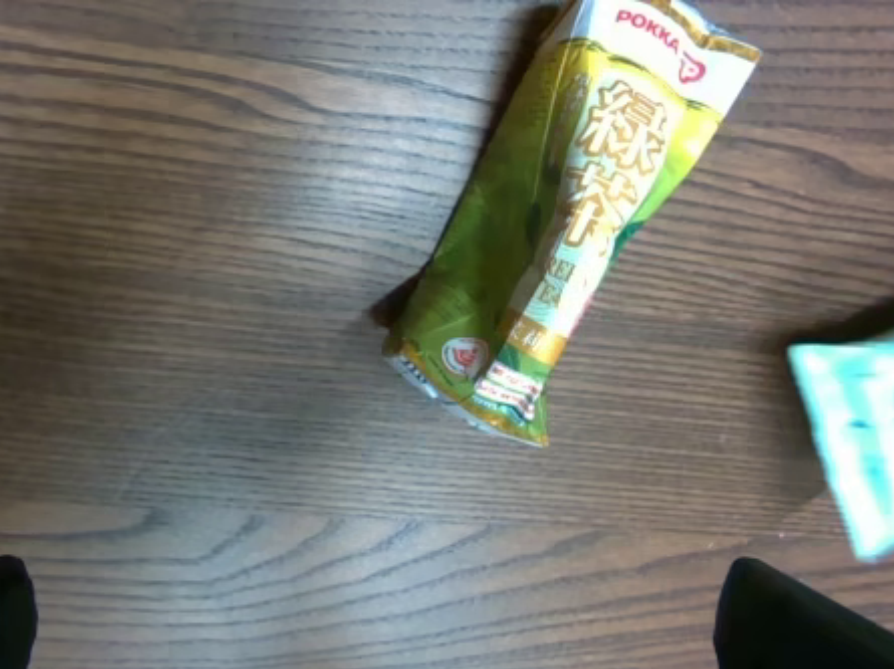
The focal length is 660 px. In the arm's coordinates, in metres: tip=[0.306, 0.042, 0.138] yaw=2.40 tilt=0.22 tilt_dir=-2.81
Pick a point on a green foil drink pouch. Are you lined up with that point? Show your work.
Green foil drink pouch: pixel (635, 77)
Where the gripper would land: (319, 350)
Error right in the image ≈ 0.083 m
Error up in the image ≈ 0.087 m
Image right, in the arm's axes = (cos(yaw), sin(yaw)) = (cos(2.40), sin(2.40)) = (-0.737, 0.675)
Image up, in the arm's axes = (-sin(yaw), cos(yaw)) = (-0.675, -0.737)
Move = error right × image right + error up × image up = 0.083 × (-0.737, 0.675) + 0.087 × (-0.675, -0.737) = (-0.120, -0.008) m
Goal = tip + move = (0.306, 0.042) + (-0.120, -0.008) = (0.186, 0.034) m
Distance to move = √((-0.120)² + (-0.008)²) = 0.120 m
Lined up (within 0.02 m)? 0.120 ≥ 0.02, so no
